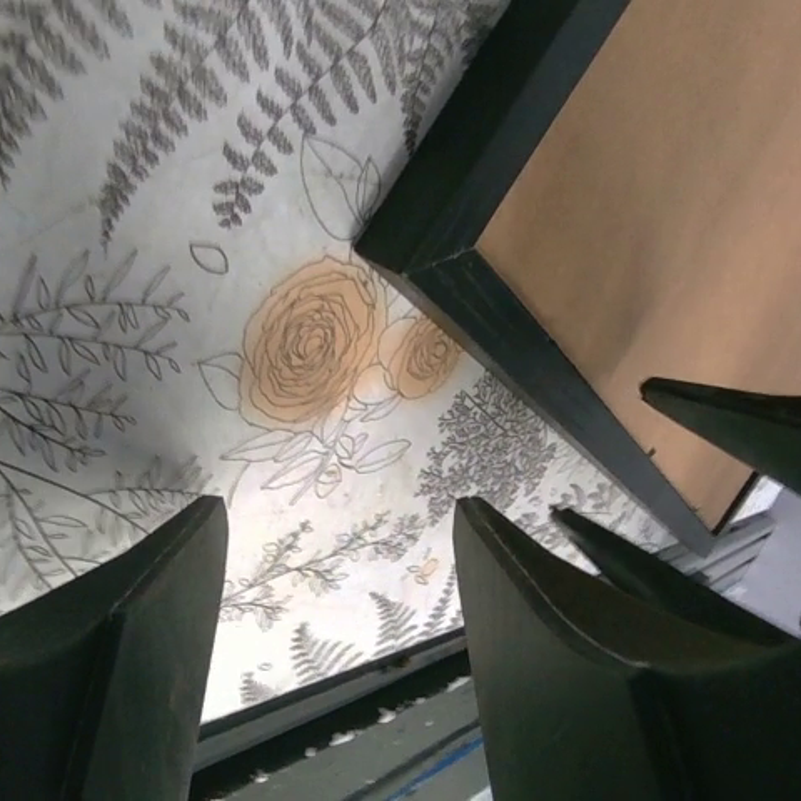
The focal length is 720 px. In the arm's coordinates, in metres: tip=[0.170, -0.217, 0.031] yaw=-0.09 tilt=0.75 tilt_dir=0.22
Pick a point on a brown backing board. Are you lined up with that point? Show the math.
Brown backing board: pixel (758, 142)
Spot straight below the gripper: (275, 444)
Offset right in the picture ≈ 0.195 m
Offset up in the picture ≈ 0.031 m
Picture right, in the arm's axes = (cos(yaw), sin(yaw)) = (cos(-0.09), sin(-0.09)) = (0.996, -0.090)
Picture up, in the arm's axes = (-sin(yaw), cos(yaw)) = (0.090, 0.996)
Move = offset right × picture right + offset up × picture up = 0.195 × (0.996, -0.090) + 0.031 × (0.090, 0.996) = (0.197, 0.013) m
Target = tip + move = (0.170, -0.217) + (0.197, 0.013) = (0.367, -0.204) m
Length of the move = √(0.197² + 0.013²) = 0.197 m
Lined up (within 0.02 m)? 0.197 ≥ 0.02, so no
